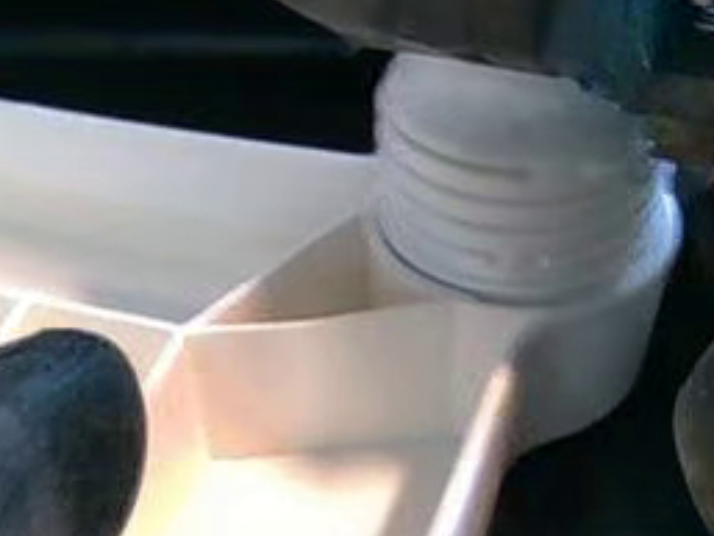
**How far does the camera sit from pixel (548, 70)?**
138 mm

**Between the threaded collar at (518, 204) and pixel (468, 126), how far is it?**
14 mm

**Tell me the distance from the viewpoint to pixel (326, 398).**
179 mm

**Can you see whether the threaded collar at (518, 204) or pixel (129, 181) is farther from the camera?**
pixel (129, 181)

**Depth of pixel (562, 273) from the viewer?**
173 mm

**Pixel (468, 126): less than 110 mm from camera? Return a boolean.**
false

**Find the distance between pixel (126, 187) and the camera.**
213 mm

